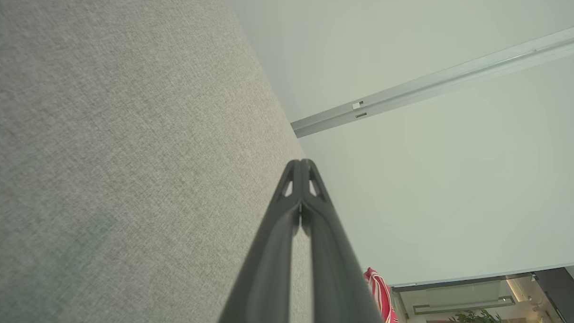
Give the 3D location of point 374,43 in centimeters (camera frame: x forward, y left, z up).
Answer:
(58.3, -22.6, 30.4)

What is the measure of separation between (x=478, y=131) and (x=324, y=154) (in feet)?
1.507

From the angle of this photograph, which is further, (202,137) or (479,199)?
(479,199)

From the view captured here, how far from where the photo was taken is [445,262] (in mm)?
981

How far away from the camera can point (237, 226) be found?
22.1 centimetres

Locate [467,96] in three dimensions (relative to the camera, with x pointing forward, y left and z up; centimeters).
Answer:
(61.1, -49.7, 17.8)

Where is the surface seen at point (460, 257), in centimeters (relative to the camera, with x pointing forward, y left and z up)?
(94.6, -73.0, -40.4)

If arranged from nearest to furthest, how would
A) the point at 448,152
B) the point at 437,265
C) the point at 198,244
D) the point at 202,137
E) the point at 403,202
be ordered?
1. the point at 198,244
2. the point at 202,137
3. the point at 448,152
4. the point at 403,202
5. the point at 437,265

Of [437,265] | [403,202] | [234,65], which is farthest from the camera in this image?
[437,265]

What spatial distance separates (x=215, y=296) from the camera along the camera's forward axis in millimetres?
180

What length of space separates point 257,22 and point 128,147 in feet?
1.969

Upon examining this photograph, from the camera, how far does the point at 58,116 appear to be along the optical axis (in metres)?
0.120

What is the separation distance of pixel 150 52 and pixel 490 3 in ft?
2.338

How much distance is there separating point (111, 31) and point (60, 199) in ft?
0.381

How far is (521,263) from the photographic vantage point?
35.29 inches

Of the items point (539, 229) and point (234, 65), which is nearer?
point (234, 65)

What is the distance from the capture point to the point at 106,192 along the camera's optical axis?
0.434 ft

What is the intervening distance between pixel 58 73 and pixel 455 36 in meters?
0.733

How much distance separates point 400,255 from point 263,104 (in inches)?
38.66

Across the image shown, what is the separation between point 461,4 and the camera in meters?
0.504

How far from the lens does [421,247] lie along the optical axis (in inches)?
37.60

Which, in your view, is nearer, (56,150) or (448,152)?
(56,150)

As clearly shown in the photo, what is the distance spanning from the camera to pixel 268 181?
0.958 feet
